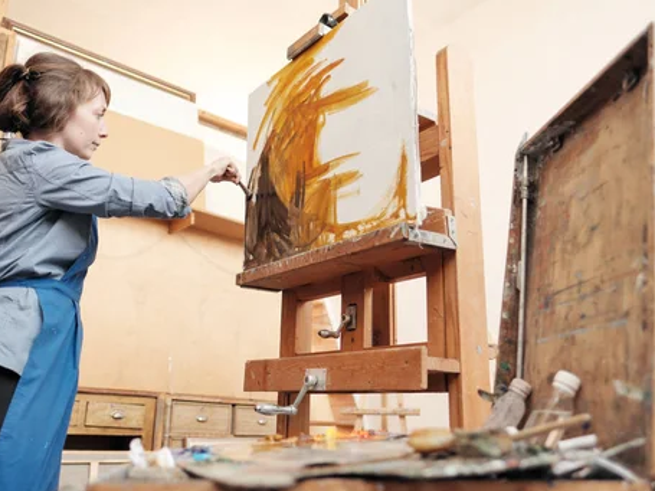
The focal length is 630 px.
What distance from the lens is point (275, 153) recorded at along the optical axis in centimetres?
190

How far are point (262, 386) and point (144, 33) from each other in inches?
160

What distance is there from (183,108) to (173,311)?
112 centimetres

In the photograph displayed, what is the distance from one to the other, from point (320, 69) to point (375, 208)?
519 mm

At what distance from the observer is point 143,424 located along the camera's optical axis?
2917mm

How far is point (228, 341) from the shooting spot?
139 inches

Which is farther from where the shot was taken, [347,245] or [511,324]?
[347,245]

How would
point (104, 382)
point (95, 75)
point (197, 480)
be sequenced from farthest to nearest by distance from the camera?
point (104, 382) → point (95, 75) → point (197, 480)

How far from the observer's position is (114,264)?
3.16 m

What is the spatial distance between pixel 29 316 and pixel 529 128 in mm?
3540

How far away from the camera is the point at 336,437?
1153mm

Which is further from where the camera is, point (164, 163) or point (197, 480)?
point (164, 163)

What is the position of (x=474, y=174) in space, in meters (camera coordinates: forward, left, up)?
(1.54, -0.36, 0.17)

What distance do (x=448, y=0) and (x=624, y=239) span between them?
452 centimetres

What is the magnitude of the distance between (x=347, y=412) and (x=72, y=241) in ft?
10.7

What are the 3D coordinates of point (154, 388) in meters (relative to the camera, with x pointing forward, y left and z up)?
(3.18, 0.89, -0.73)

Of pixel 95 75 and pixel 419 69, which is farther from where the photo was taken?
pixel 419 69

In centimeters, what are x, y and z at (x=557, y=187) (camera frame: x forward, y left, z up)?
(102, -37, 9)

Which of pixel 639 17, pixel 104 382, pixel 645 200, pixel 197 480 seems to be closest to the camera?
pixel 197 480

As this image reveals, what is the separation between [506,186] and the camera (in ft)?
13.6

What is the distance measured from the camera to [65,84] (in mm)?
1408

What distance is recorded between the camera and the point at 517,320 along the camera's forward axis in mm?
1078

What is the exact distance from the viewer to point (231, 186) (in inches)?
140
